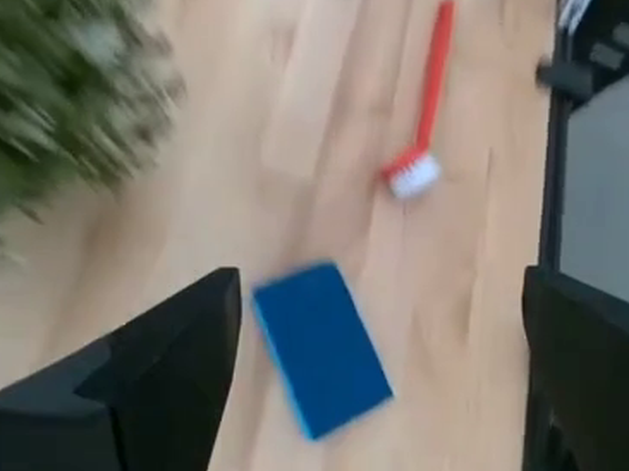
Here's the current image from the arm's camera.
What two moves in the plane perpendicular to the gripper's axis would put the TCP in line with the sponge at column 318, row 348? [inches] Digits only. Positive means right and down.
(-0.9, 6.4)
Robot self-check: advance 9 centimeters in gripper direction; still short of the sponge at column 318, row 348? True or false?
true
